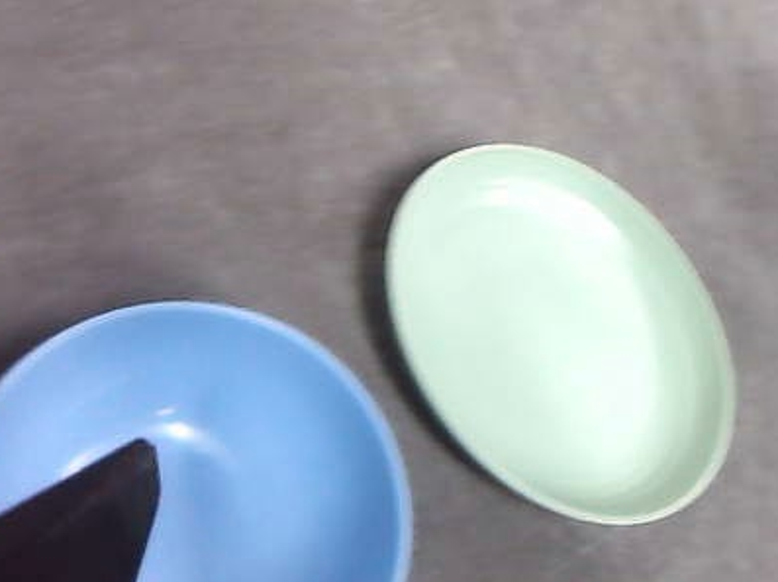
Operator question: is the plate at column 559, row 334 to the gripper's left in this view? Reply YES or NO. NO.
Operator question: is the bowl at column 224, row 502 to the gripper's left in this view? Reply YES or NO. YES.
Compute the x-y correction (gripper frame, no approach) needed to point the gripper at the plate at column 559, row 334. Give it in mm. You'd move 34 millimetres right and 130 millimetres down.
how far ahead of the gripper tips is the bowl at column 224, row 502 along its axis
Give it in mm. The bowl at column 224, row 502 is 166 millimetres ahead.
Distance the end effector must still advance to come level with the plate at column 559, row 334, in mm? Roughly 305 millimetres.
